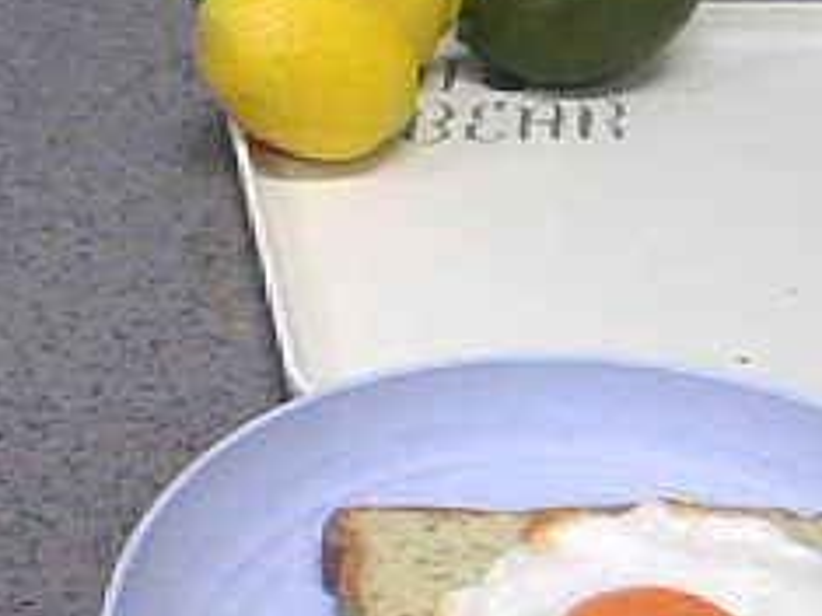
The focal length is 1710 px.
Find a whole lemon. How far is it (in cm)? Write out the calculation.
Location: (316, 68)
Edges: (201, 63), (414, 63)
Apparent size = 414 - 201 = 213 px
True size ≈ 6.8 cm
Depth = focal length · true size / apparent size = 1710 · 6.8 / 213 = 54.6 cm
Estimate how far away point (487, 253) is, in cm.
53.0
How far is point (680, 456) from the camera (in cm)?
43.0
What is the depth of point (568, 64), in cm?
59.7
